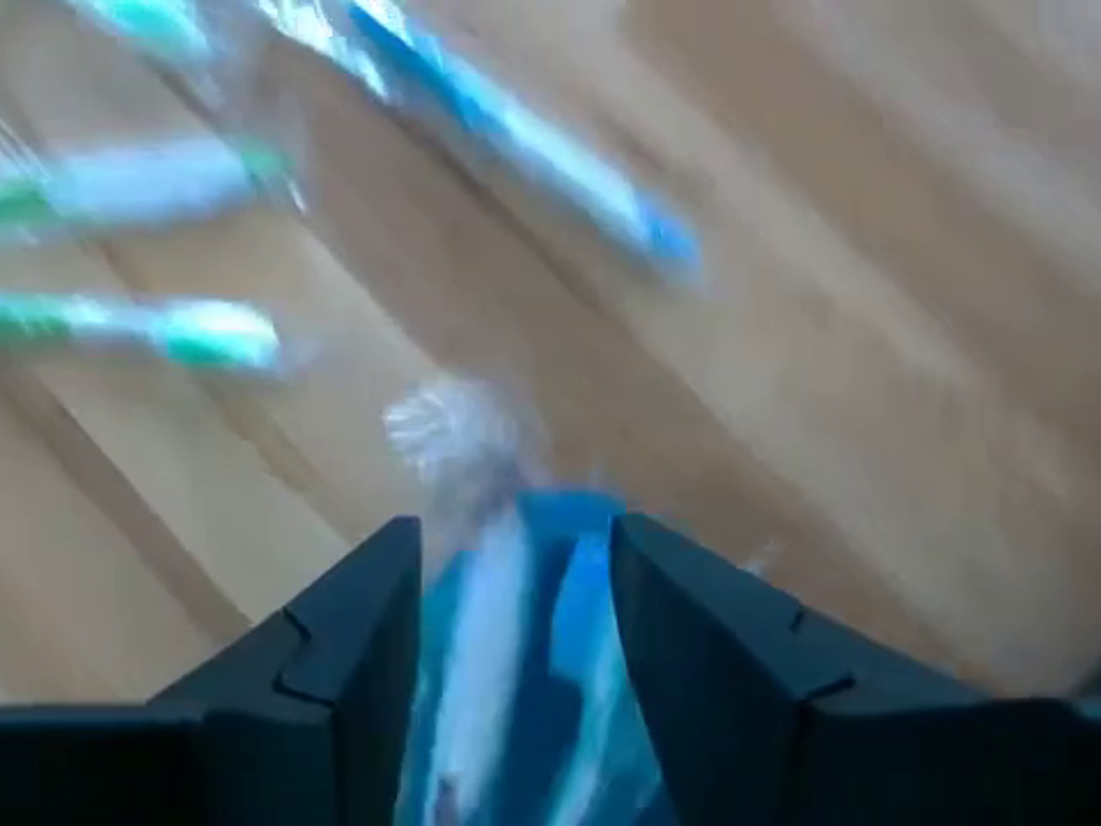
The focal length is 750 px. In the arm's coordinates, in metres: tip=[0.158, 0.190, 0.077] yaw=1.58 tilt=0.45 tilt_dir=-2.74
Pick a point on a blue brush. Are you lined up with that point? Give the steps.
Blue brush: pixel (517, 602)
Where the gripper would land: (560, 497)
Gap right in the image: about -0.011 m
Gap up in the image: about -0.026 m
Image right, in the arm's axes = (cos(yaw), sin(yaw)) = (cos(1.58), sin(1.58)) = (-0.009, 1.000)
Image up, in the arm's axes = (-sin(yaw), cos(yaw)) = (-1.000, -0.009)
Move = gap right * image right + gap up * image up = -0.011 * (-0.009, 1.000) + (-0.026) * (-1.000, -0.009) = (0.026, -0.011) m
Target = tip + move = (0.158, 0.190) + (0.026, -0.011) = (0.184, 0.179) m
Length of the move = sqrt(0.026^2 + (-0.011)^2) = 0.028 m
Lined up (within 0.02 m)? 0.028 >= 0.02, so no
